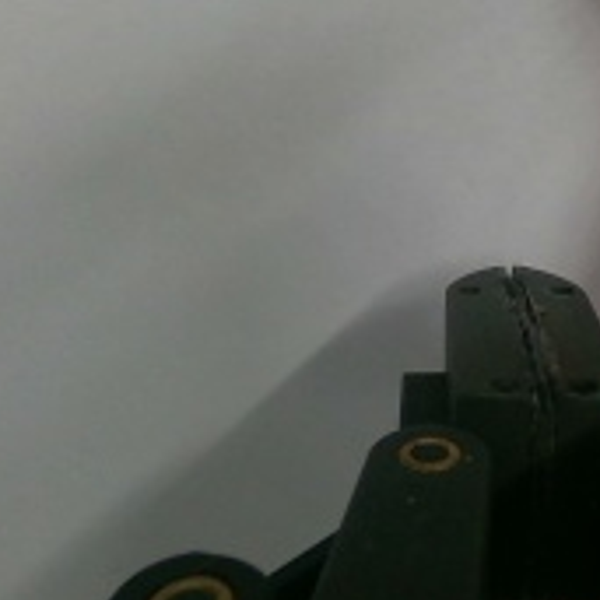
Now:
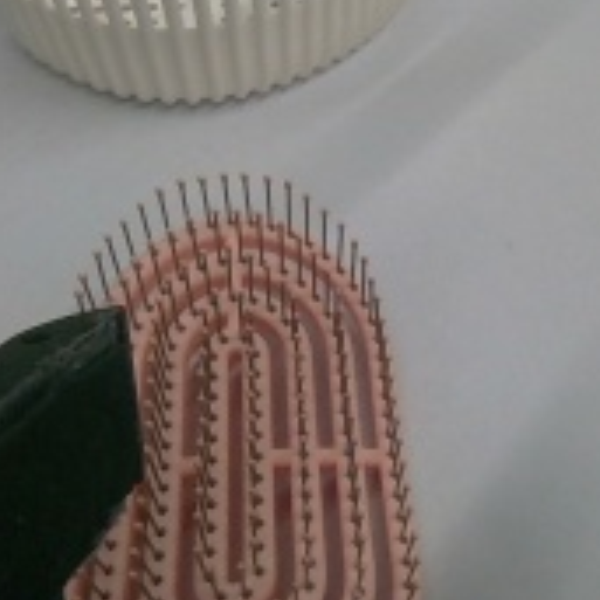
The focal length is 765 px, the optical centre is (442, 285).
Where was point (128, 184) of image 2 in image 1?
out of view
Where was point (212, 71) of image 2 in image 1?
out of view
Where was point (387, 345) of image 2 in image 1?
out of view
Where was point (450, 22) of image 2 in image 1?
out of view
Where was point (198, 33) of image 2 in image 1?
out of view
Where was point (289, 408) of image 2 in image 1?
out of view
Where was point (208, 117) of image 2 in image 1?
out of view
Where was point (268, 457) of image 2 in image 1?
out of view
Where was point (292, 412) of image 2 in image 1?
out of view
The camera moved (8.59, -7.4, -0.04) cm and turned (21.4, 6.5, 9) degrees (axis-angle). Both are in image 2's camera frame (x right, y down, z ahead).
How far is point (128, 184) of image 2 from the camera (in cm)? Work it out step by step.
Same point in image 1: out of view, so can't triangulate
Depth by eye ≈ 21.7 cm
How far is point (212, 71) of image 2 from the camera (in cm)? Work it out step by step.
Same point in image 1: out of view, so can't triangulate
Depth by eye ≈ 22.2 cm
